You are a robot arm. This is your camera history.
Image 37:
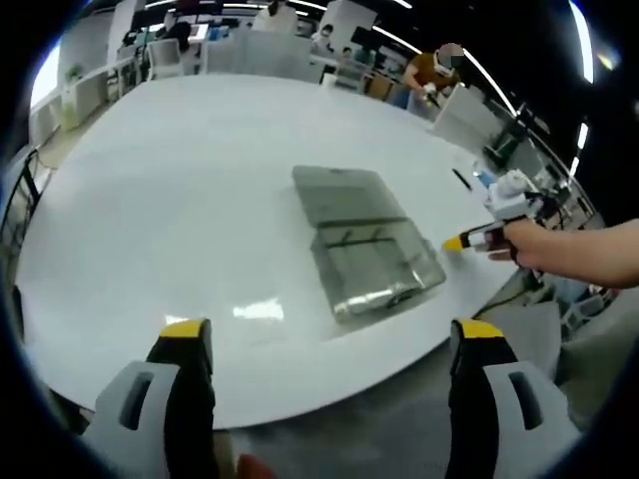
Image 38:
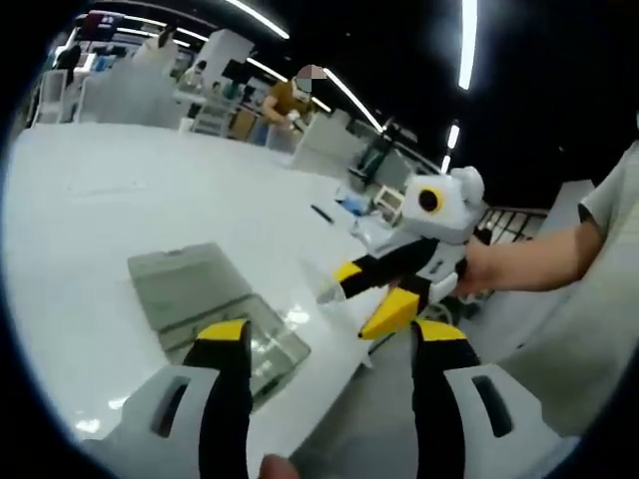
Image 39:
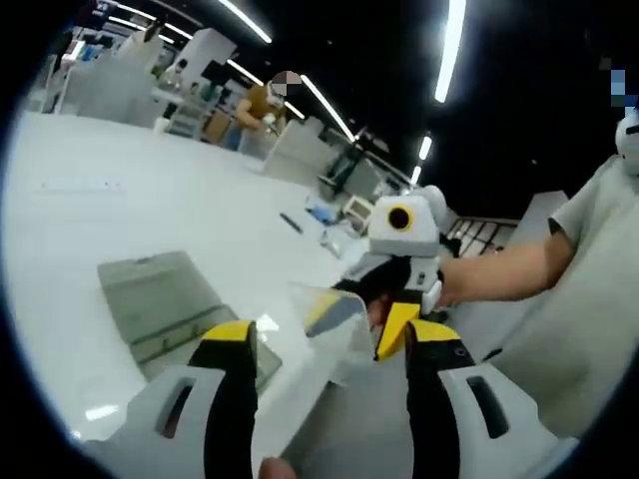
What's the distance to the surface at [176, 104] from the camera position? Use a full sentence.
Relative to the camera, the surface at [176, 104] sits at a depth of 1.799m.
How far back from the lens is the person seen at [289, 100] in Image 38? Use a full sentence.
The person seen at [289, 100] in Image 38 appears at a camera distance of 1.403m.
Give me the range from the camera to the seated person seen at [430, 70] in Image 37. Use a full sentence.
The camera sees the seated person seen at [430, 70] in Image 37 at a depth of 1.097m.
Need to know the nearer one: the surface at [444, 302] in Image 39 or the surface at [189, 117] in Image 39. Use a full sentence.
Of the surface at [444, 302] in Image 39 and the surface at [189, 117] in Image 39, the one in front from the camera's view is the surface at [444, 302] in Image 39.
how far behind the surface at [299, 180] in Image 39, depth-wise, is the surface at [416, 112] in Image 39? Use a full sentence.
Subtracting the depth of the surface at [299, 180] in Image 39 from that of the surface at [416, 112] in Image 39 gives 1.618m.
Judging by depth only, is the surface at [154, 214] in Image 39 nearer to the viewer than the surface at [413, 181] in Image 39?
yes
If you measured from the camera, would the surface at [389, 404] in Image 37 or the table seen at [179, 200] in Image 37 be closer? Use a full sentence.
Measured from the camera, the closer of the surface at [389, 404] in Image 37 and the table seen at [179, 200] in Image 37 is the surface at [389, 404] in Image 37.
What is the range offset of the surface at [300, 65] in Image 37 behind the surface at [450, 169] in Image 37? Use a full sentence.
The difference in camera distance, the surface at [300, 65] in Image 37 minus the surface at [450, 169] in Image 37, is 0.225m.
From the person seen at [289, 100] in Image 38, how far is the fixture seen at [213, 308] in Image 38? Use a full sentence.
The straight-line distance between the person seen at [289, 100] in Image 38 and the fixture seen at [213, 308] in Image 38 is 1.633m.
